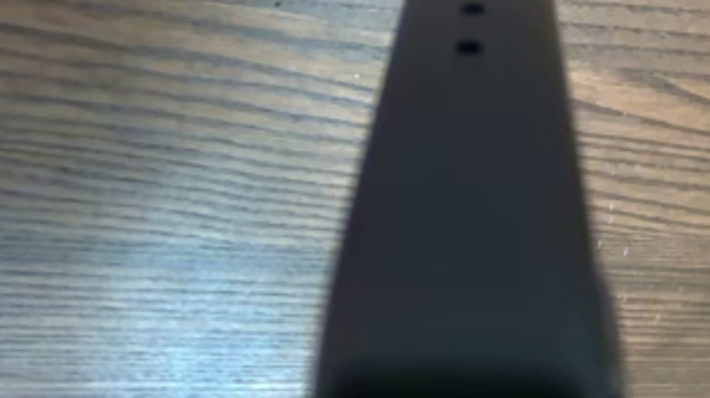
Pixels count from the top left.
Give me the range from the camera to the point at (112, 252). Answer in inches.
approximately 9.1 in
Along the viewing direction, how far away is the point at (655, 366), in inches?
approximately 12.0 in
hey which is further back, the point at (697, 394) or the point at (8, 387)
the point at (697, 394)
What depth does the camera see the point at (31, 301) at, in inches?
approximately 9.2 in
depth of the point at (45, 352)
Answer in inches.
approximately 9.5 in
